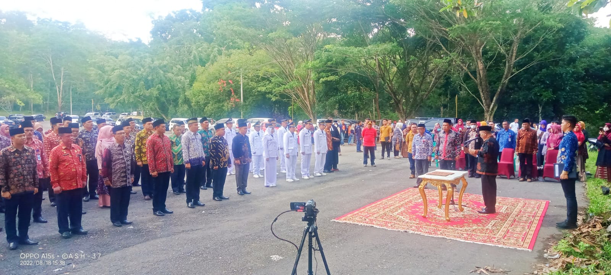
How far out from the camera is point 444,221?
22.0 feet

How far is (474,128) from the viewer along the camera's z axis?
38.3ft

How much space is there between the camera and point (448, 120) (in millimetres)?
9523

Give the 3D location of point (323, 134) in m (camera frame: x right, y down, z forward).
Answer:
(0.58, -0.10, 12.12)

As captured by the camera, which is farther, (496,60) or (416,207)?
(496,60)

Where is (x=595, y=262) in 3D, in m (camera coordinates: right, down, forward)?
(3.55, 1.53, 4.62)

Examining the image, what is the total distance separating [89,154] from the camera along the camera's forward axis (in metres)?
8.21

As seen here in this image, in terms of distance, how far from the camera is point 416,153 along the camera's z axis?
9922 mm

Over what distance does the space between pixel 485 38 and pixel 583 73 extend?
895 cm

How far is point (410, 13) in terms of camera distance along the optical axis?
2403 cm

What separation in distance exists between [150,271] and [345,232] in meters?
2.91

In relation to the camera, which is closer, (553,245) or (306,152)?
(553,245)

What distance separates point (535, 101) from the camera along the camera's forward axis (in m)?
26.7

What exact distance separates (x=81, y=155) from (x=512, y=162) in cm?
1105

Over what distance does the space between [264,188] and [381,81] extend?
1966 cm

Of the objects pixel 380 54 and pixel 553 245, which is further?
pixel 380 54

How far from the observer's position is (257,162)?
473 inches

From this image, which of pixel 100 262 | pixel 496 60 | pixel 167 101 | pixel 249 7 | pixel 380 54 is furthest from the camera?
pixel 167 101

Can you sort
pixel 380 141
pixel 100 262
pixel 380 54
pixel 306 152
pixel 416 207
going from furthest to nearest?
pixel 380 54 > pixel 380 141 > pixel 306 152 > pixel 416 207 > pixel 100 262

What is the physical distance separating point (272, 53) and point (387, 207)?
22.4 m

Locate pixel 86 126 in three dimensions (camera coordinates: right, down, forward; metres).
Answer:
(-4.80, -0.24, 8.27)

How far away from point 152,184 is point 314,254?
18.1 feet

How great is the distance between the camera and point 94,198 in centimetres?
866
